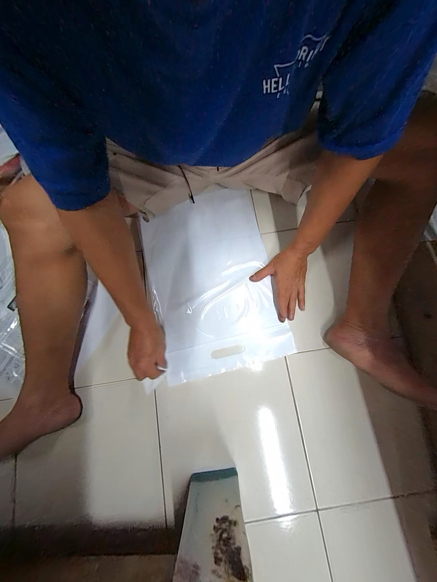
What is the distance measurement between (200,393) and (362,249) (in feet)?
1.539

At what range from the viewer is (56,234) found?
0.335 meters

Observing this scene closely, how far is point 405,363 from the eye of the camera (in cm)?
39.7

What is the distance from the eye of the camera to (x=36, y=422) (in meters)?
0.375

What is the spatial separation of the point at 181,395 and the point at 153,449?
119 mm

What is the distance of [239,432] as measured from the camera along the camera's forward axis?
1.414 ft

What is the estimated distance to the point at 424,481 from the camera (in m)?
0.399

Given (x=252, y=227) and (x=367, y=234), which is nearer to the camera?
(x=367, y=234)

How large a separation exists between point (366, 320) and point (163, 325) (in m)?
0.433

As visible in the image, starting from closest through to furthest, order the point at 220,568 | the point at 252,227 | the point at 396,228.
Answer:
the point at 220,568 → the point at 396,228 → the point at 252,227

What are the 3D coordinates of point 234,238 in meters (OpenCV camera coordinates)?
(0.040, -0.134, 0.508)

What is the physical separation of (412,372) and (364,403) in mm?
113

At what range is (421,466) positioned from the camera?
40.5 cm

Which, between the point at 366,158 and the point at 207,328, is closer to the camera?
the point at 366,158

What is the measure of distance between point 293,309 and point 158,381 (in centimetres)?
34.2

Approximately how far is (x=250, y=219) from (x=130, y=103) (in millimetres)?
323

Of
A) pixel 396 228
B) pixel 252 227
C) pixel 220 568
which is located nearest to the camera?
pixel 220 568

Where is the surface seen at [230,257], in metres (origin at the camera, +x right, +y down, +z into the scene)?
(0.030, -0.085, 0.498)

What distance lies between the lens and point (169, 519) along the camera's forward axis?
399 mm

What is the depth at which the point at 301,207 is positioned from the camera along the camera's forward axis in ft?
1.667

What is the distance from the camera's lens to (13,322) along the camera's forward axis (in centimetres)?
46.9

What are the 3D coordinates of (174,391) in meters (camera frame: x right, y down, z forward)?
(-0.097, 0.221, 0.436)
